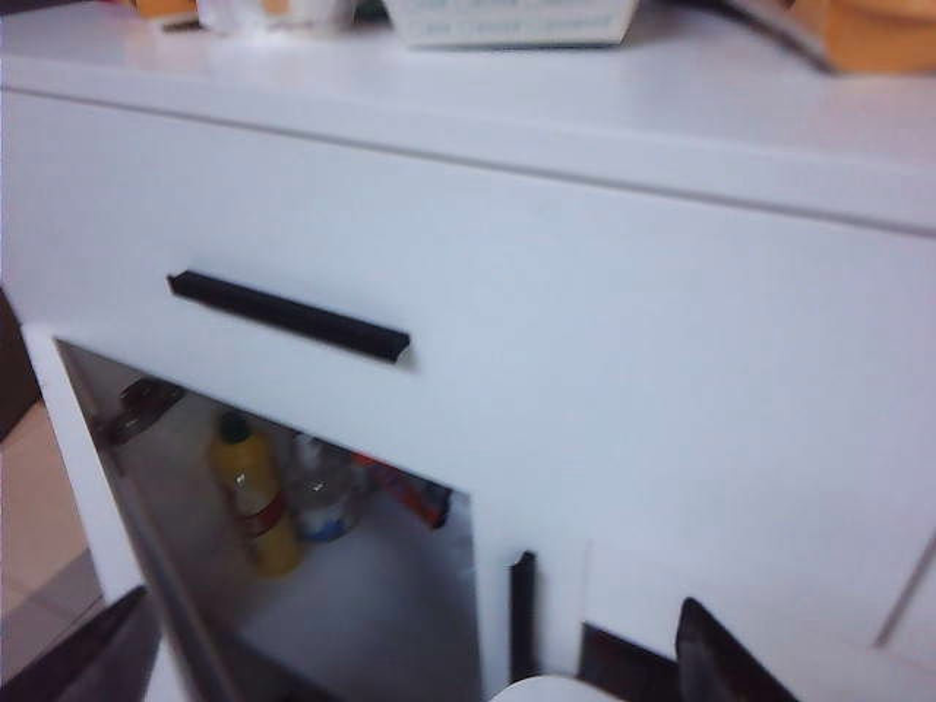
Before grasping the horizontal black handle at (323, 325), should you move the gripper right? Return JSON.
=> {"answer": false}
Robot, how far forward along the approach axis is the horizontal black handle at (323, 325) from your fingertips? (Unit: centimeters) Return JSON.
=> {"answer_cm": 22.1}
